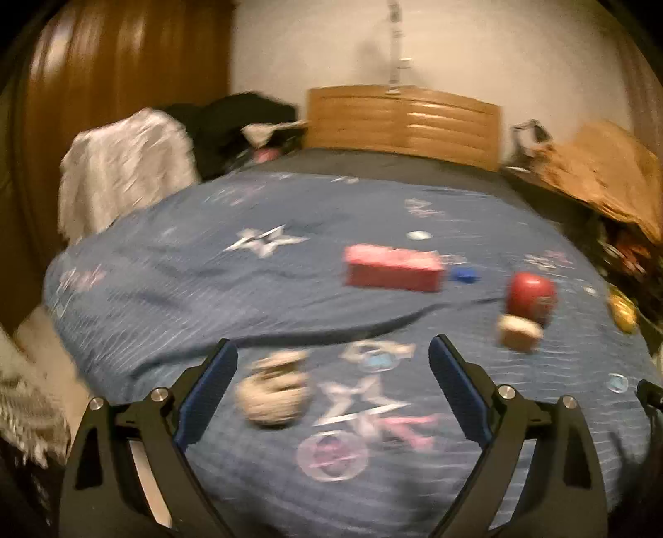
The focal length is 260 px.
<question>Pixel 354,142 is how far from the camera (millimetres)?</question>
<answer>1809 millimetres.</answer>
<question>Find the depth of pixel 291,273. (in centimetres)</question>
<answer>38.0 centimetres.</answer>
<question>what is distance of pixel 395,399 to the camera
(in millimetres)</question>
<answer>202 millimetres.</answer>
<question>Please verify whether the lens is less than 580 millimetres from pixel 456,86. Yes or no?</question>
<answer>No.</answer>
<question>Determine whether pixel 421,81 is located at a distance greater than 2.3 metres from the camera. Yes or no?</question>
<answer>No.</answer>
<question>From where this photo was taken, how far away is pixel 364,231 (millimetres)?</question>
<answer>542 millimetres.</answer>
